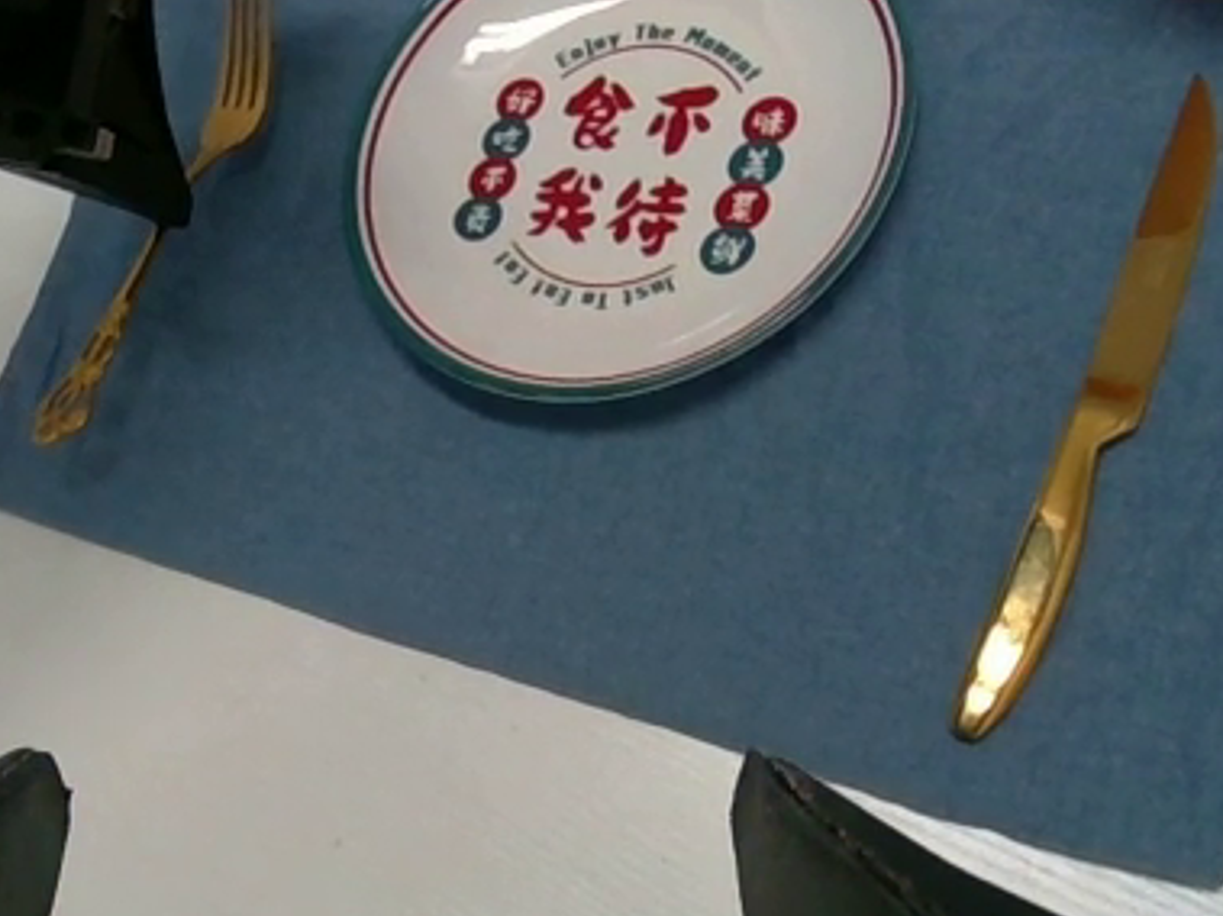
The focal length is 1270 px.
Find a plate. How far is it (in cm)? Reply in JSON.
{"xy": [634, 133], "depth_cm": 45.0}
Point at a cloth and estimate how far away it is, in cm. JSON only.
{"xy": [772, 527], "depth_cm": 39.8}
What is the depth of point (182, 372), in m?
0.503
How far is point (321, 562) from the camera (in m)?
0.459
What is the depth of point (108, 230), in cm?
53.7
